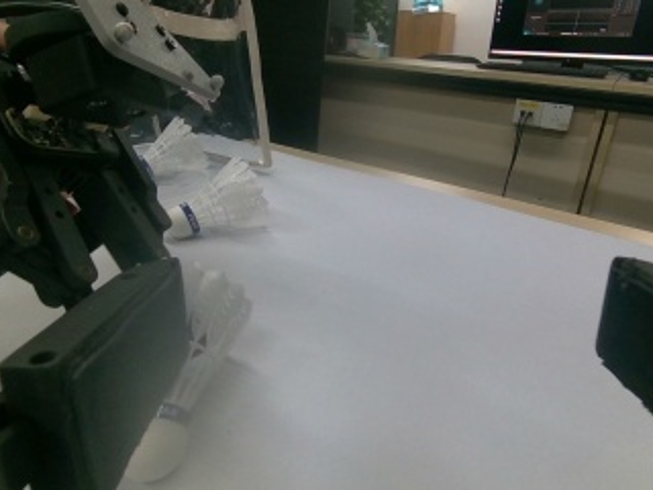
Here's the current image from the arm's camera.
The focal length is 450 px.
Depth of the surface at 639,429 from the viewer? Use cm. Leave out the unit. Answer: 19.4
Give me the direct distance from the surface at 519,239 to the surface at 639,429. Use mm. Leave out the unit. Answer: 208
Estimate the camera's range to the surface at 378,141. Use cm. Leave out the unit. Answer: 141.6
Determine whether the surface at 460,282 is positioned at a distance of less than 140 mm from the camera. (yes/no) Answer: no
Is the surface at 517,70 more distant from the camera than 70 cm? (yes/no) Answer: yes
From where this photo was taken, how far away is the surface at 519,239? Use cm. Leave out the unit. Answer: 38.0
